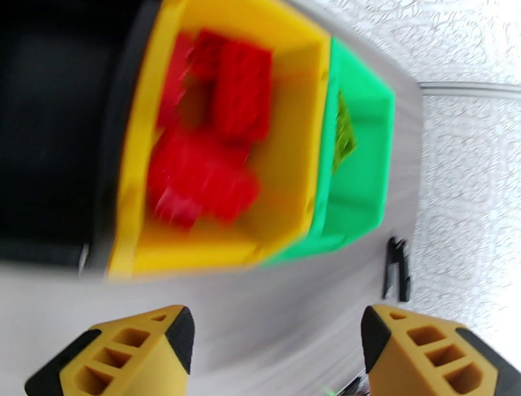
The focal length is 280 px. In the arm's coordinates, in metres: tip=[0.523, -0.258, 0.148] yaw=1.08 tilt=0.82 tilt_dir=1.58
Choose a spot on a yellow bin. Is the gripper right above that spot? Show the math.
Yellow bin: pixel (196, 251)
Going straight down, the gripper lands at: (173, 262)
Gap right in the image ≈ 0.016 m
Gap up in the image ≈ 0.005 m
Image right, in the arm's axes = (cos(yaw), sin(yaw)) = (cos(1.08), sin(1.08)) = (0.471, 0.882)
Image up, in the arm's axes = (-sin(yaw), cos(yaw)) = (-0.882, 0.471)
Move = gap right × image right + gap up × image up = 0.016 × (0.471, 0.882) + 0.005 × (-0.882, 0.471) = (0.003, 0.016) m
New position = tip + move = (0.523, -0.258) + (0.003, 0.016) = (0.526, -0.242) m
Length of the move = √(0.003² + 0.016²) = 0.016 m
Lined up (within 0.02 m)? 0.016 < 0.02, so yes
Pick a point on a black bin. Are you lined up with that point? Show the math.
Black bin: pixel (58, 131)
Going straight down, the gripper lands at: (173, 262)
Gap right in the image ≈ -0.065 m
Gap up in the image ≈ 0.081 m
Image right, in the arm's axes = (cos(yaw), sin(yaw)) = (cos(1.08), sin(1.08)) = (0.471, 0.882)
Image up, in the arm's axes = (-sin(yaw), cos(yaw)) = (-0.882, 0.471)
Move = gap right × image right + gap up × image up = -0.065 × (0.471, 0.882) + 0.081 × (-0.882, 0.471) = (-0.102, -0.019) m
New position = tip + move = (0.523, -0.258) + (-0.102, -0.019) = (0.421, -0.277) m
Length of the move = √((-0.102)² + (-0.019)²) = 0.104 m
Lined up (within 0.02 m)? 0.104 ≥ 0.02, so no
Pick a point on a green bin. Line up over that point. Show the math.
Green bin: pixel (361, 163)
Going straight down, the gripper lands at: (173, 262)
Gap right in the image ≈ 0.202 m
Gap up in the image ≈ 0.058 m
Image right, in the arm's axes = (cos(yaw), sin(yaw)) = (cos(1.08), sin(1.08)) = (0.471, 0.882)
Image up, in the arm's axes = (-sin(yaw), cos(yaw)) = (-0.882, 0.471)
Move = gap right × image right + gap up × image up = 0.202 × (0.471, 0.882) + 0.058 × (-0.882, 0.471) = (0.044, 0.205) m
New position = tip + move = (0.523, -0.258) + (0.044, 0.205) = (0.567, -0.053) m
Length of the move = √(0.044² + 0.205²) = 0.210 m
Lined up to begin with (within 0.02 m)? 0.210 ≥ 0.02, so no
